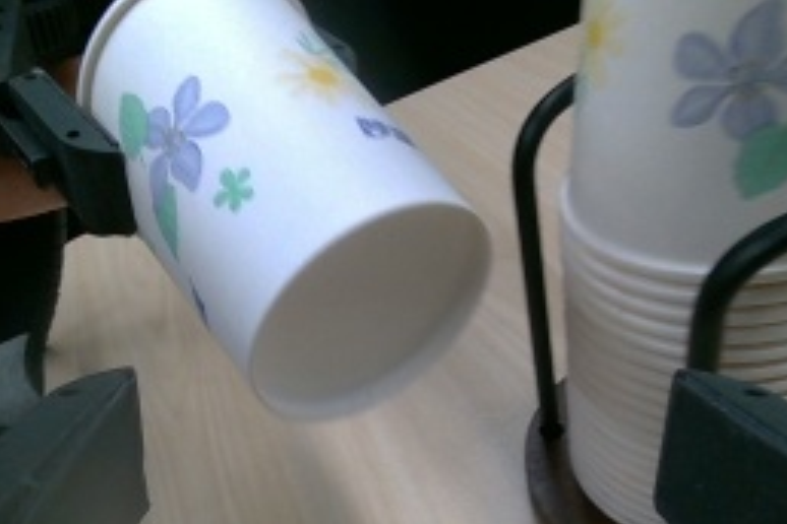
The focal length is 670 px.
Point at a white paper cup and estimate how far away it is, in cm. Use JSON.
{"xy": [315, 239], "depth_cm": 10.6}
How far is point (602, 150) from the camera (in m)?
0.14
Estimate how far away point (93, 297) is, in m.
0.42
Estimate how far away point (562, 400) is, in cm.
23.9
